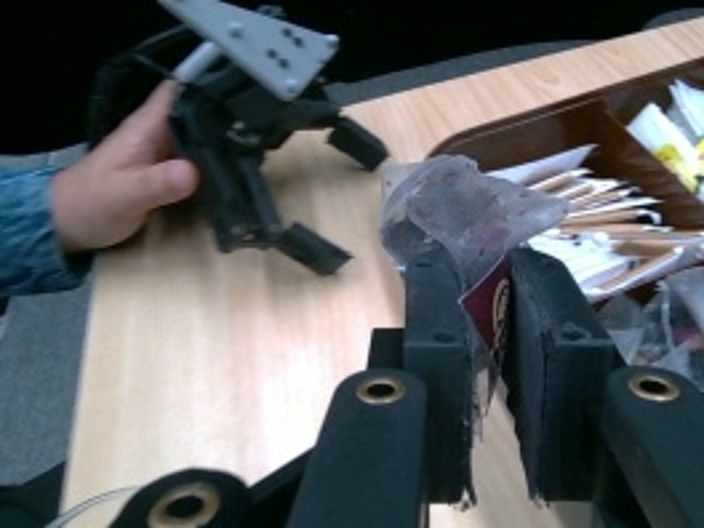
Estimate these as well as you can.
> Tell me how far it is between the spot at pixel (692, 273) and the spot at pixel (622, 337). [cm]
~4.1 cm
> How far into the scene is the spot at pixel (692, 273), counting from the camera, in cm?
Its depth is about 23.0 cm.
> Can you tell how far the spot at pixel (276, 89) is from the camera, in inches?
11.2 in.
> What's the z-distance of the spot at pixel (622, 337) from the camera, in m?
Roughly 0.231 m.
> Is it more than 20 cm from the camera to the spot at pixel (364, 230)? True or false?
true
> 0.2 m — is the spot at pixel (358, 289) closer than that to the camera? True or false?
false
